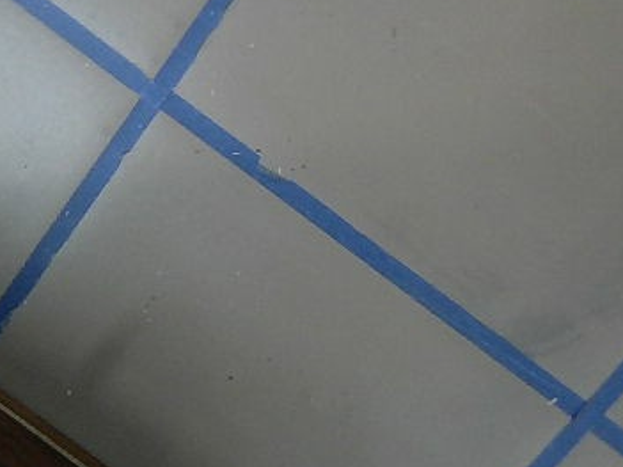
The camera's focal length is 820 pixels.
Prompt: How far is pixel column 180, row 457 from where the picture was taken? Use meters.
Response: The depth is 0.389 m.

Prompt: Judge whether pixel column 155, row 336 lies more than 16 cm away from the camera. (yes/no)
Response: yes

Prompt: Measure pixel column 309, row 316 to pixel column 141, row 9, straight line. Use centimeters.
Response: ~15.7 cm

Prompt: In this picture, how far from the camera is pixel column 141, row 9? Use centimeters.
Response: 35.7 cm, roughly.

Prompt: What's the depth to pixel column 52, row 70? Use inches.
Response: 14.3 in.

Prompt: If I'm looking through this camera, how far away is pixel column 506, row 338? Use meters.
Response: Its depth is about 0.378 m.

